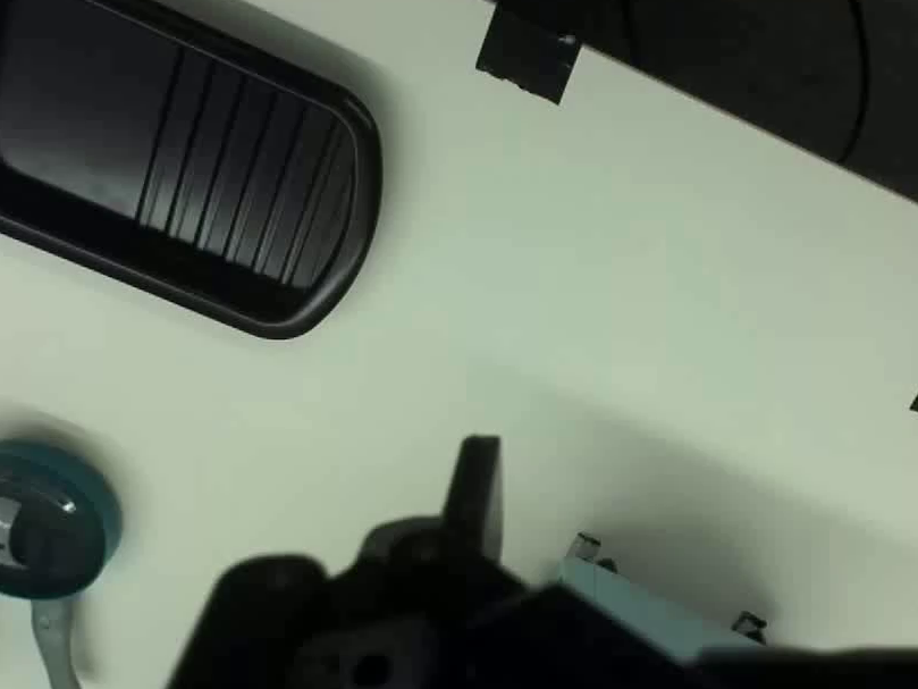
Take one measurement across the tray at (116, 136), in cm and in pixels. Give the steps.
Real size ~ 15.1 cm
Edges: (81, 264), (181, 16)
Apparent size = sqrt((181 - 81)**2 + (264 - 16)**2) = 267 px
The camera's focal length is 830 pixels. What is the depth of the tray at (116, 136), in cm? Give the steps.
Distance from the camera = focal length * real size / apparent size = 830 * 15.1 / 267 = 46.9 cm
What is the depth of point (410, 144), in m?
0.468
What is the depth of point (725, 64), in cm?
119.3
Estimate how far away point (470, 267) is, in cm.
49.5
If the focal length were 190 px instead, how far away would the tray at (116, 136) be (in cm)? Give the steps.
Distance from the camera = focal length * real size / apparent size = 190 * 15.1 / 267 = 10.7 cm
